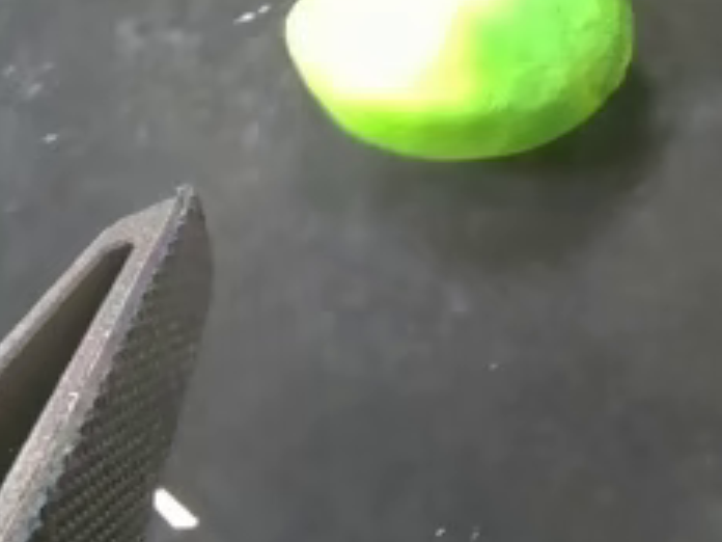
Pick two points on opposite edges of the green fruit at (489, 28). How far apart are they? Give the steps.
Physical size ≈ 8.5 cm
Edge pixels: (287, 28), (630, 28)
Apparent size = 630 − 287 = 343 px
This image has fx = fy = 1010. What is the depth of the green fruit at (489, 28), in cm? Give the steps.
Depth = focal length × physical size / apparent size = 1010 × 8.5 / 343 = 25.0 cm
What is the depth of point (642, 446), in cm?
25.3
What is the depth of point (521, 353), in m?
0.267
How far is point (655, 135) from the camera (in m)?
0.271
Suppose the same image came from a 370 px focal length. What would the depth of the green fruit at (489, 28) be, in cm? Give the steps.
Depth = focal length × physical size / apparent size = 370 × 8.5 / 343 = 9.2 cm
